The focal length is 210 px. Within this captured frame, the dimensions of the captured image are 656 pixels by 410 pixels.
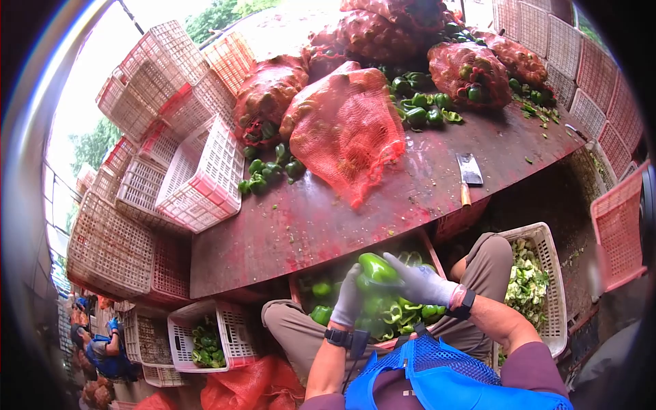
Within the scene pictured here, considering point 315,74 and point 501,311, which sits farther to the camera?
point 315,74

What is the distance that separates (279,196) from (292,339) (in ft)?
1.816

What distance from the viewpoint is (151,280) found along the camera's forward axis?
684 mm

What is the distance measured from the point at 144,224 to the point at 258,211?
670 mm

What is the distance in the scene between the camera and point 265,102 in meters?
0.814

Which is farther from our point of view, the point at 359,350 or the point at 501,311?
the point at 359,350

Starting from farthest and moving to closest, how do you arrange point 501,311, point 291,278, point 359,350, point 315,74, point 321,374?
point 315,74 → point 291,278 → point 359,350 → point 321,374 → point 501,311

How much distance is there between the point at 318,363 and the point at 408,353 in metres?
0.190

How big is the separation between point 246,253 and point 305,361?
47.1cm

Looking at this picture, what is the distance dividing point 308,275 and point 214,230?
0.516 meters

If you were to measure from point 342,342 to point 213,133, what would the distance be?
3.167ft

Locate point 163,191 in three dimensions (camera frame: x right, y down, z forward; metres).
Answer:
(-0.825, -0.131, 0.758)

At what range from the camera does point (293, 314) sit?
54.6 centimetres

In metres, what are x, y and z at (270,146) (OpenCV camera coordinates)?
(-0.333, -0.377, 1.010)

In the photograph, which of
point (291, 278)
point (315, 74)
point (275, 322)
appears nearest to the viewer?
point (275, 322)

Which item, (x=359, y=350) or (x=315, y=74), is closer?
(x=359, y=350)

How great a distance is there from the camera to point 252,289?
2.989 ft

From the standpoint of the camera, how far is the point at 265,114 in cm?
85.8

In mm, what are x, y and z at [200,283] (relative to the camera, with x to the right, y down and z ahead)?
(-610, 292, 780)

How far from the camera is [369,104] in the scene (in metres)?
0.673

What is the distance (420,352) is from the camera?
30.4 cm

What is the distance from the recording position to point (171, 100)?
2.412 ft

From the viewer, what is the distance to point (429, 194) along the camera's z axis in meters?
0.641
